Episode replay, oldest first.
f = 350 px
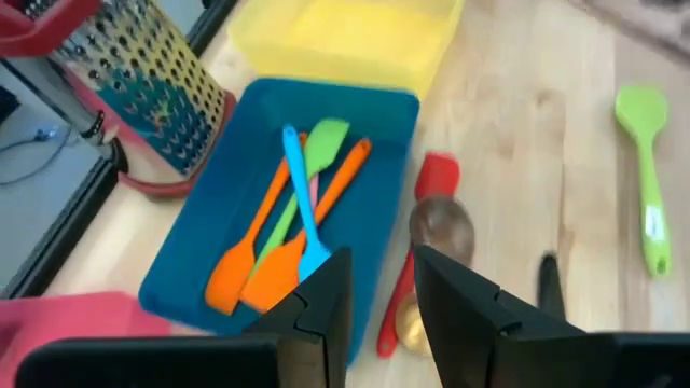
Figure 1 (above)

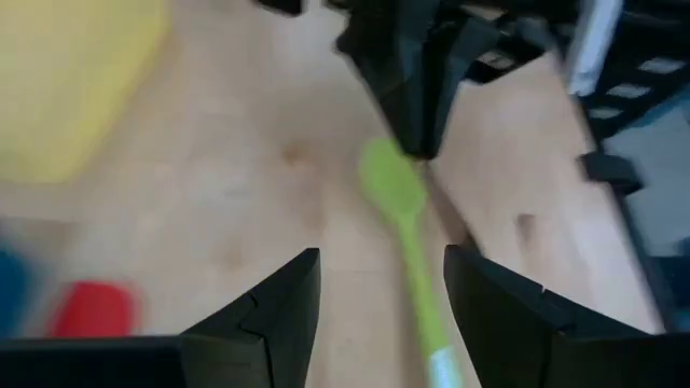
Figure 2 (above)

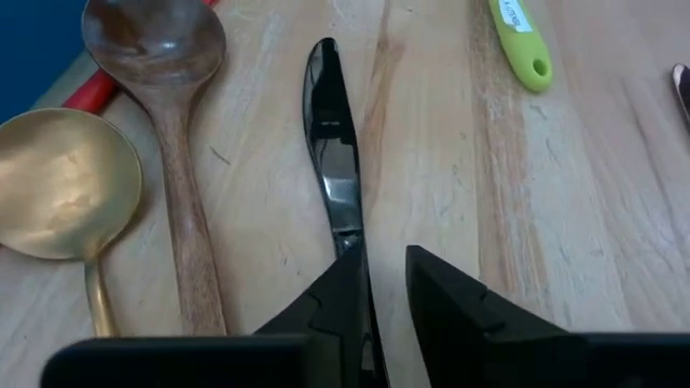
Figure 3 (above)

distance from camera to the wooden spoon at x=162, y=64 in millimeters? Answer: Roughly 128 mm.
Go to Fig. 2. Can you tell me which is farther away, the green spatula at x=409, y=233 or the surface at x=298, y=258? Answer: The green spatula at x=409, y=233 is more distant.
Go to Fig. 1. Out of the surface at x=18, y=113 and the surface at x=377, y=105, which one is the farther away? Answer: The surface at x=18, y=113 is farther.
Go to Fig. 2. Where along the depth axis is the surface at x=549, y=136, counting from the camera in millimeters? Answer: The surface at x=549, y=136 sits about 300 mm away.
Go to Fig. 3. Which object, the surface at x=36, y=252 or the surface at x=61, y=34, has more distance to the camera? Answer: The surface at x=61, y=34, I'd say.
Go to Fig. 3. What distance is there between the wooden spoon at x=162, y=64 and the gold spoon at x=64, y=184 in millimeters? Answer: Approximately 54 mm.
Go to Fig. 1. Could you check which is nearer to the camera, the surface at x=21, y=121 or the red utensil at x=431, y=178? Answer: The red utensil at x=431, y=178, it seems.
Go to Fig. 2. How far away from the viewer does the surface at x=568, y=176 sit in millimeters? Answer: It's roughly 282 mm from the lens.
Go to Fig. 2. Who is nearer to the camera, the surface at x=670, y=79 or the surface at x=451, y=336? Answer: The surface at x=451, y=336 is nearer.
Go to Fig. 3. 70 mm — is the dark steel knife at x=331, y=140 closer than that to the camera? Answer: No
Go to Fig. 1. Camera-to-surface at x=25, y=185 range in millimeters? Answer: 1611 mm, roughly.
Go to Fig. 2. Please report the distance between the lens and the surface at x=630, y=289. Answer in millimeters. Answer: Somewhere near 243 mm.
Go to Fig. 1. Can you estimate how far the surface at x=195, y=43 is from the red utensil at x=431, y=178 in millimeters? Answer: That's roughly 398 mm.
